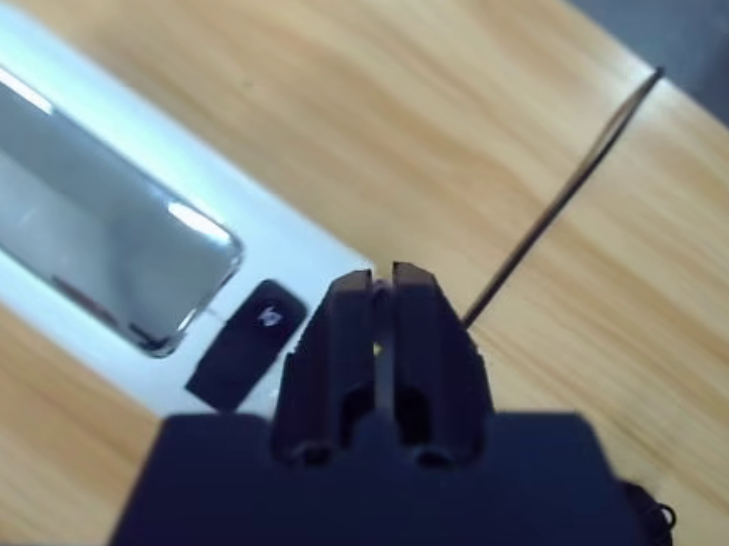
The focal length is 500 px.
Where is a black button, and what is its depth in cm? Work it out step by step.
Location: (269, 316)
Edges: (207, 402), (287, 290)
Size in pixels = sqrt((287 - 207)**2 + (402 - 290)**2) = 138 px
Real size ~ 4.6 cm
Depth = focal length * real size / size in pixels = 500 * 4.6 / 138 = 16.7 cm
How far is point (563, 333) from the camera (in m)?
0.404
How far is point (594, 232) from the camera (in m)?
0.411
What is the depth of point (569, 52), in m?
0.417
